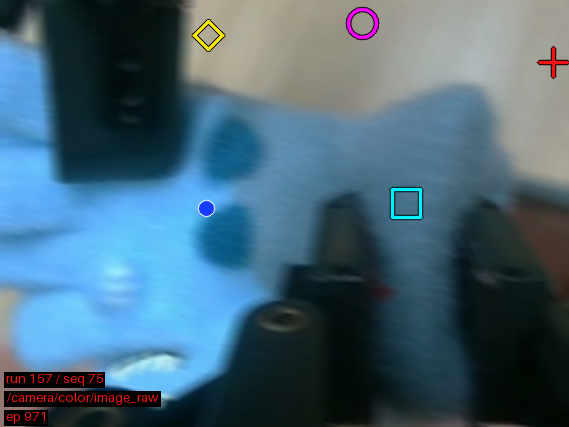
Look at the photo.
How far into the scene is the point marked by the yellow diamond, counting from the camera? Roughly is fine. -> Roughly 14 inches
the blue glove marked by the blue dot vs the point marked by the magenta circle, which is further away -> The point marked by the magenta circle
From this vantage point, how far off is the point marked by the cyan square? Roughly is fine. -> Roughly 4 inches
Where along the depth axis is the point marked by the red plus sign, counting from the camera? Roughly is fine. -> Roughly 9 inches
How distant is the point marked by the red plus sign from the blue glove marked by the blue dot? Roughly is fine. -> Roughly 7 inches
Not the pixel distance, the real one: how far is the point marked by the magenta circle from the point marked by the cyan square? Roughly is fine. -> Roughly 9 inches
